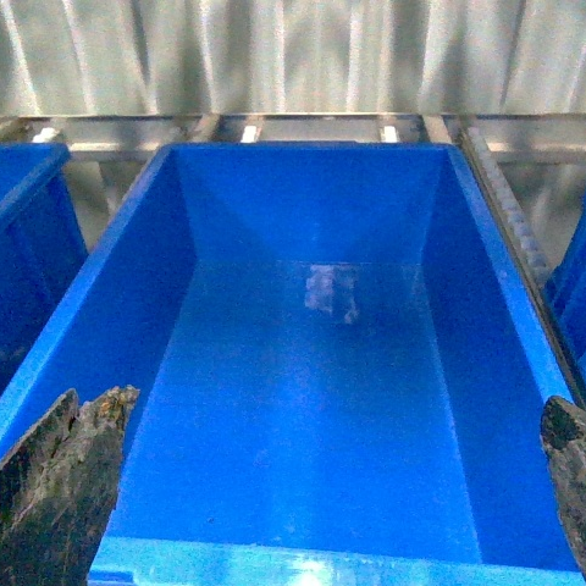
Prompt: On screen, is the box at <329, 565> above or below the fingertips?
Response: Below.

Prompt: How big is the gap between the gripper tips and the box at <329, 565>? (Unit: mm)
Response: Roughly 157 mm.

